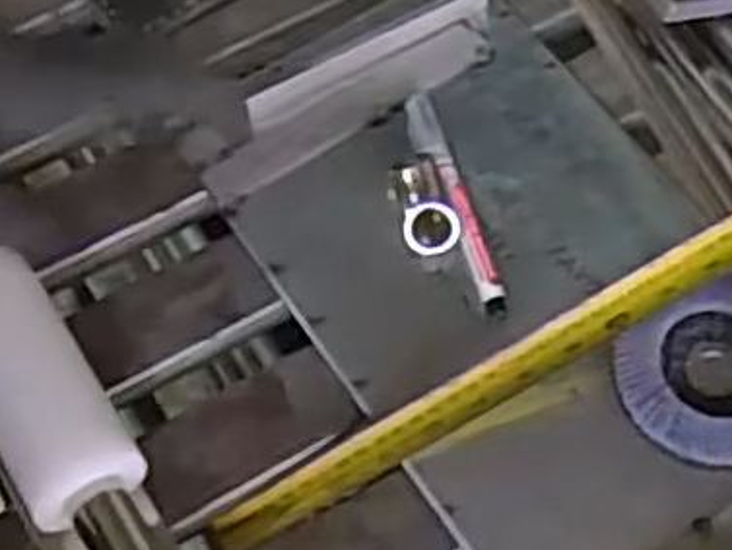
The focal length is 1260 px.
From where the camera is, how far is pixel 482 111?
672 millimetres

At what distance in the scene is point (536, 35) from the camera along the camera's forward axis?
692 millimetres

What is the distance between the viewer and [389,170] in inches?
25.32

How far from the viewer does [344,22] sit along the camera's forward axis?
2.286 ft

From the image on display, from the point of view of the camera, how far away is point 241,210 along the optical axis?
653mm

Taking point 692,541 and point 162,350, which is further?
point 162,350

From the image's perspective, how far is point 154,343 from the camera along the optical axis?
63.9cm

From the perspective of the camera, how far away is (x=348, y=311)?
2.059ft

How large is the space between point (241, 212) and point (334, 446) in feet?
0.440

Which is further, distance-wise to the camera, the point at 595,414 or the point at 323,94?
the point at 323,94

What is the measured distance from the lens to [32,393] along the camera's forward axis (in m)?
0.562

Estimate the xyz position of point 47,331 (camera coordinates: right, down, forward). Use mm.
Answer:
(-143, 25, 580)

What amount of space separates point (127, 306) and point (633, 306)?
0.826 feet

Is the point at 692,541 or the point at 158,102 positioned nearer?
the point at 692,541

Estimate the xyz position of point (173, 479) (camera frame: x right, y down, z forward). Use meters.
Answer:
(-0.088, 0.094, 0.592)

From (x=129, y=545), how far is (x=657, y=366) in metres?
0.253

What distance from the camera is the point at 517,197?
65.0 cm

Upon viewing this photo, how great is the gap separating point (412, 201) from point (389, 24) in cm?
12.2

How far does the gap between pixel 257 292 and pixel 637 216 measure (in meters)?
0.197

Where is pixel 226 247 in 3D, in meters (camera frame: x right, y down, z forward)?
(-0.071, -0.014, 0.647)

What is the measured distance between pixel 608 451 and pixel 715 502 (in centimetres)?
5.3
